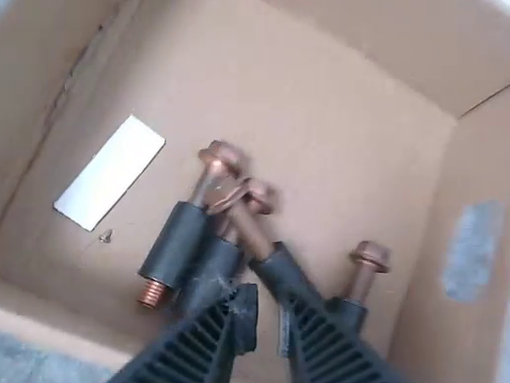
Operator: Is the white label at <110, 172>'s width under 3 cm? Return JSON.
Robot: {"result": true}
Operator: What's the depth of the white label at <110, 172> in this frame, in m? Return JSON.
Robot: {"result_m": 0.186}
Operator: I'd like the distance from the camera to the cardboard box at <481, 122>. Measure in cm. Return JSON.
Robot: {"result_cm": 24.0}
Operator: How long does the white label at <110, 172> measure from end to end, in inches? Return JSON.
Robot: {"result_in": 2.0}
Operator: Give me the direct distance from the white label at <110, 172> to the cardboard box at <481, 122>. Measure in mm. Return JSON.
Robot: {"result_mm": 189}
